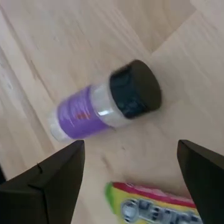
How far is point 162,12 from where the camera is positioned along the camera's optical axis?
169mm

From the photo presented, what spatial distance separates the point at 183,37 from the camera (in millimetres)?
162

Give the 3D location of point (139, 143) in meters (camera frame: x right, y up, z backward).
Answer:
(0.027, -0.032, -0.201)

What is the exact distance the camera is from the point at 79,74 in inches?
9.20

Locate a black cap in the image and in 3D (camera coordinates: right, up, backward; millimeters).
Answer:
(133, 89), at (15, 16, -146)

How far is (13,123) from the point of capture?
1.115 feet

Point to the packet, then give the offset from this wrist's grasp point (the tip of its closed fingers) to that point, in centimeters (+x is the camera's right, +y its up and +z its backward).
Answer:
[160,208], offset (3.1, -6.1, -5.8)

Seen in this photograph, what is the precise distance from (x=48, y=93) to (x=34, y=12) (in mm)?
108

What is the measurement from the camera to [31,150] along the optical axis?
0.32m

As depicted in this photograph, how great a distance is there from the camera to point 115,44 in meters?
0.20

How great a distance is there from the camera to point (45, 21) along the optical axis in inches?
10.04

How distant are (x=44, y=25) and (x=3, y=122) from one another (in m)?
0.20

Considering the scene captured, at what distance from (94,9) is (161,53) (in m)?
0.09

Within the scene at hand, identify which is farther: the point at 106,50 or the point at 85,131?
the point at 106,50

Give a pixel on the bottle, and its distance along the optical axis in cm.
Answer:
(107, 102), 15.9 cm

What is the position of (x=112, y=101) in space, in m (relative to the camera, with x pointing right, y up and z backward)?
(0.001, 0.008, -0.156)

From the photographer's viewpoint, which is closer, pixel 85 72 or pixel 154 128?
pixel 154 128

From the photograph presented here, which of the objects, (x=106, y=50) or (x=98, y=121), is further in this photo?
(x=106, y=50)

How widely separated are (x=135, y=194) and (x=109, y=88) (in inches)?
4.03

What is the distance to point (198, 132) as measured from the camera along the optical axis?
16.6 centimetres
